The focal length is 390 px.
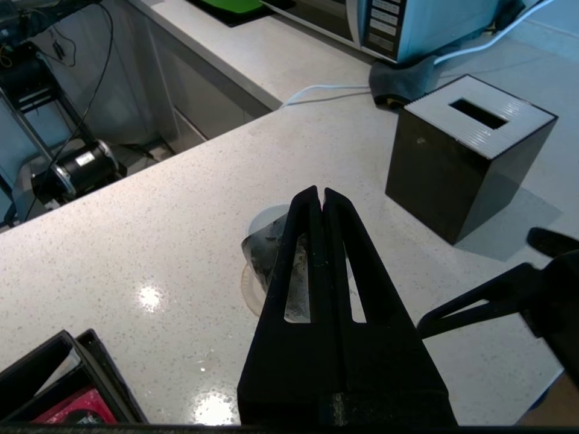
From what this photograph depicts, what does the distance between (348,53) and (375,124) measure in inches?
10.77

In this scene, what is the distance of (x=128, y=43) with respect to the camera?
1457mm

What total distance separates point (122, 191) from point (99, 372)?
1.063 feet

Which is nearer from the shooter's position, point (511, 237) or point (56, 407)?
point (56, 407)

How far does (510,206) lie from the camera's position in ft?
1.889

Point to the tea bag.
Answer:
(269, 249)

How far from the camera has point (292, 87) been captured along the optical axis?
0.817m

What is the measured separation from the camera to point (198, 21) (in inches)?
40.53

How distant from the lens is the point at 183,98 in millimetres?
1253

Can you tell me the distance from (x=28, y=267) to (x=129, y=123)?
1.313 meters

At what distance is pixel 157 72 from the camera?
4.403 feet

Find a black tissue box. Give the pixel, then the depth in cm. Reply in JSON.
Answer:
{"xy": [467, 154], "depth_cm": 43.4}

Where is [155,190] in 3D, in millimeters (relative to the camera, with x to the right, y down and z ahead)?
(-213, -43, 619)

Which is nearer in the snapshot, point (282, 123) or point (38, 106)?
point (282, 123)

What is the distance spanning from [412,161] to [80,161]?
3.505 ft

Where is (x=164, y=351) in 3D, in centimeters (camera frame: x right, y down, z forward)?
(-14.4, 15.5, 44.7)

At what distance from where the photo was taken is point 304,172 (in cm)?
63.5

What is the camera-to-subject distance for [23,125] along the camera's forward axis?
116.1cm

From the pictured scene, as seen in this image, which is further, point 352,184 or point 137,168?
point 137,168
